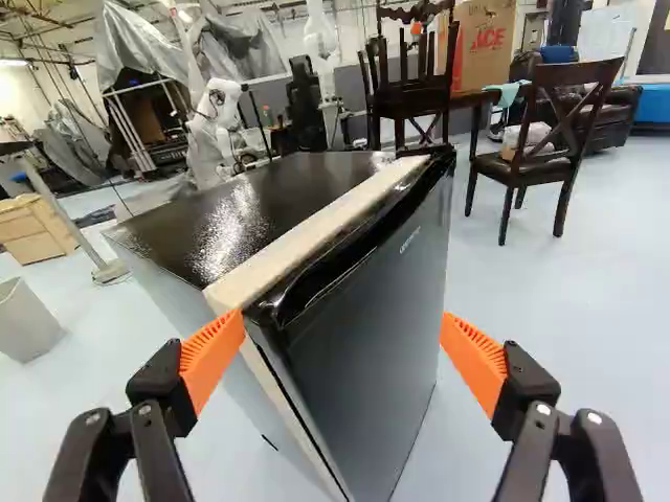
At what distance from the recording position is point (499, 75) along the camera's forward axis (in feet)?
6.878

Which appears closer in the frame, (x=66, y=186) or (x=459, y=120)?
(x=459, y=120)

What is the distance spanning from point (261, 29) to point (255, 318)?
4.085 metres

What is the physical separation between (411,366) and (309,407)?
343 mm

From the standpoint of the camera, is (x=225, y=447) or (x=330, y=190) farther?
(x=225, y=447)

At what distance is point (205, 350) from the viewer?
0.131m

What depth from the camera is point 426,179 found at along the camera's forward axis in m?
0.381

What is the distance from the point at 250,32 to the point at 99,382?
365.6 centimetres

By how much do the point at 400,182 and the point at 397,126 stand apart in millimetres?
1932

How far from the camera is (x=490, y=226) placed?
1686mm

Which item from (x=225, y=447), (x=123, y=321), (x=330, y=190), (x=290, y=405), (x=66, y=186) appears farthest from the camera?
(x=66, y=186)

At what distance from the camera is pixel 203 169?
8.829 feet

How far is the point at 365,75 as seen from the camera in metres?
2.248

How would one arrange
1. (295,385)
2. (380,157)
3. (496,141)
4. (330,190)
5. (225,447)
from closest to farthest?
(295,385)
(330,190)
(380,157)
(225,447)
(496,141)

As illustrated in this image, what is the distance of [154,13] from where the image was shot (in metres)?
3.466

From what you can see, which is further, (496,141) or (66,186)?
(66,186)

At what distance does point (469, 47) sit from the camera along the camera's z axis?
1970 millimetres

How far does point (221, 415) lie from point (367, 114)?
2630 mm

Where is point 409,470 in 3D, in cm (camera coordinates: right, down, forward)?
(18.1, 58.6, 69.5)

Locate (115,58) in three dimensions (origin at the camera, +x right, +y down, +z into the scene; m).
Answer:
(-2.956, -2.631, 3.062)

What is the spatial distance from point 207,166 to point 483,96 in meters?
2.659

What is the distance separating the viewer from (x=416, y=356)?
0.537 meters

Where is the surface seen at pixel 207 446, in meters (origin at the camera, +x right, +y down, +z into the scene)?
(-0.449, 0.602, 0.804)
